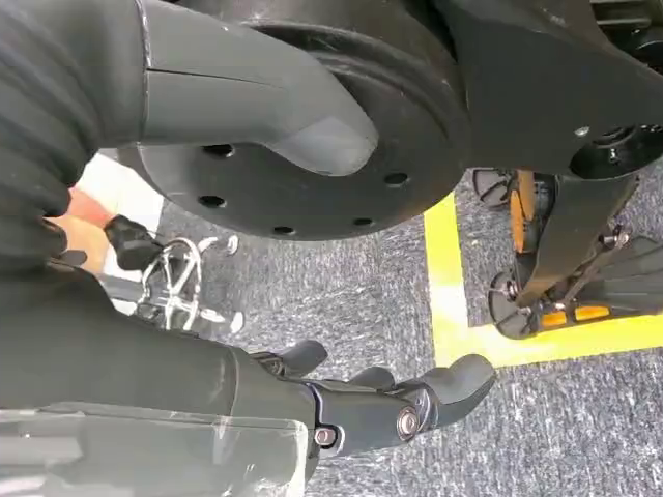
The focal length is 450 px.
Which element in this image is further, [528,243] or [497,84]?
[528,243]

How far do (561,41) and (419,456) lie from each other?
50.9 cm

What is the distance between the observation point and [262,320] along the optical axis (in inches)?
30.23

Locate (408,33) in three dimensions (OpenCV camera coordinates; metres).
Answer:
(0.017, -0.048, 0.099)

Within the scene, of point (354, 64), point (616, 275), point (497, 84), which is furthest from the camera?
point (616, 275)

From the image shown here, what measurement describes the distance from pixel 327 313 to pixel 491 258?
262 millimetres

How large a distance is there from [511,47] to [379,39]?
56 millimetres

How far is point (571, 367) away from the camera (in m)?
0.440

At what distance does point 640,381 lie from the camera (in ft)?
1.303

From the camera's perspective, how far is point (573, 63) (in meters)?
0.136

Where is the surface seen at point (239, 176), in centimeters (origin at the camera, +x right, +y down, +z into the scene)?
(-2.5, -2.0, 12.5)

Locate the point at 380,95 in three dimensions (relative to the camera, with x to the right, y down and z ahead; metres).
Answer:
(0.011, -0.035, 0.101)

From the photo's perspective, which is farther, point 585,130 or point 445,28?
point 585,130

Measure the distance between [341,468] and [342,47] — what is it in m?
0.606

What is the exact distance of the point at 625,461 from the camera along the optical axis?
15.36 inches

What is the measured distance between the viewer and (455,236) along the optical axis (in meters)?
0.566

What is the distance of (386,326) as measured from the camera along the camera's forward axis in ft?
1.977

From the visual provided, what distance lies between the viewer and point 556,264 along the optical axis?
317 mm

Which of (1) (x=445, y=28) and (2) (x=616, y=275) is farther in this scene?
(2) (x=616, y=275)

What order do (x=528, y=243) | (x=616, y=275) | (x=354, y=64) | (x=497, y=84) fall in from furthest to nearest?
(x=616, y=275)
(x=528, y=243)
(x=497, y=84)
(x=354, y=64)

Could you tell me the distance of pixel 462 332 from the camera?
0.528 metres

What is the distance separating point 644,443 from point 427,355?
243 mm

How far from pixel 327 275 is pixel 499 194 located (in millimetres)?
286
